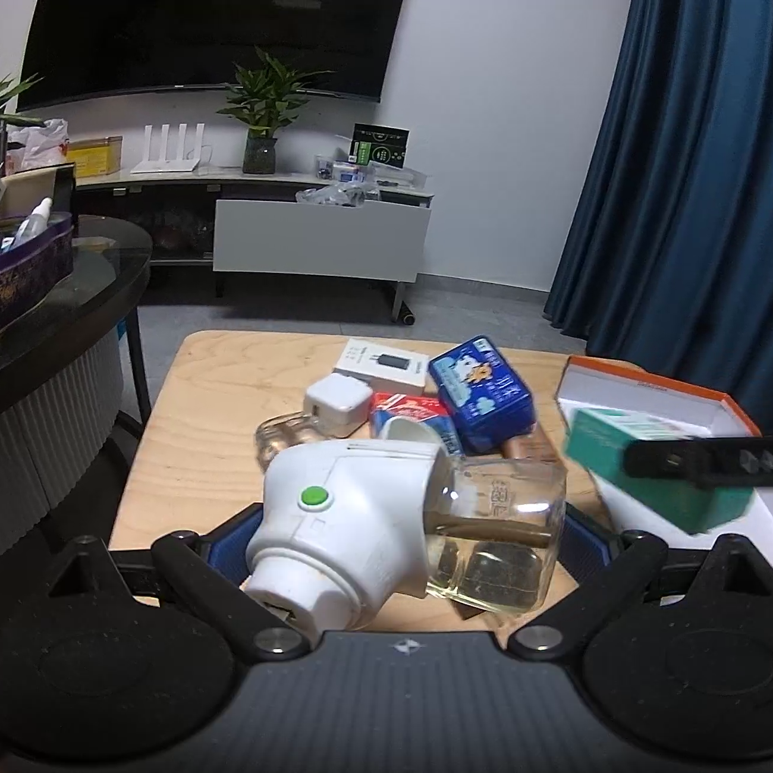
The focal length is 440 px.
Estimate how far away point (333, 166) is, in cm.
123.3
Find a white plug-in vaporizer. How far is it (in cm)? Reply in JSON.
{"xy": [348, 523], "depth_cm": 11.2}
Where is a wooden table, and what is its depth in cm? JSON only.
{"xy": [204, 429], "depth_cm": 30.7}
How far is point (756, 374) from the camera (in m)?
0.931
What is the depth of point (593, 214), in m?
1.528
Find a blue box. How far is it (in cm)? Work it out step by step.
Position in the image: (480, 399)
Opposite edges: (448, 412), (519, 376)
Size in the image = sqrt((519 - 448)**2 + (412 - 376)**2) = 80 px
Real size ~ 6.2 cm
Distance = focal length * real size / size in the image = 440 * 6.2 / 80 = 34.1 cm
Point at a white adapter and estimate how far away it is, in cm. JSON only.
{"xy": [335, 401], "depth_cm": 31.9}
